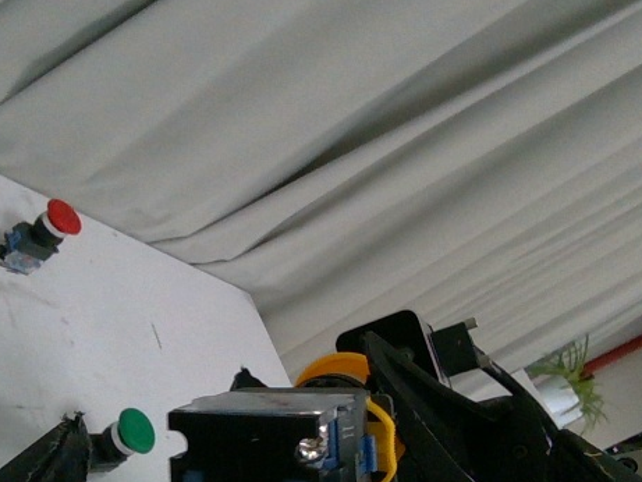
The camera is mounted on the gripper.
Prompt: What distance lies between the green button and the tips of the gripper?
Response: 35.2 centimeters

